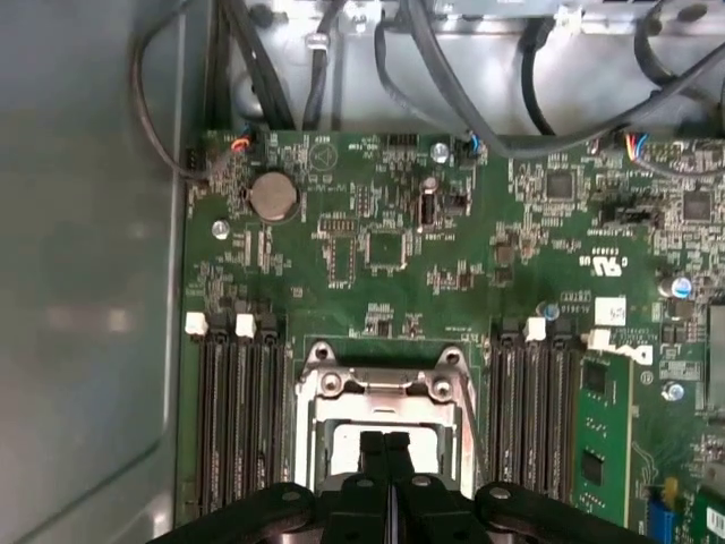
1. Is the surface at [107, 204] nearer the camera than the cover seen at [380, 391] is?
Yes
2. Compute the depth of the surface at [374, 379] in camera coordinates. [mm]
188
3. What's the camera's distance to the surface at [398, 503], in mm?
111
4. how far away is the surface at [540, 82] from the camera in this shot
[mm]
205
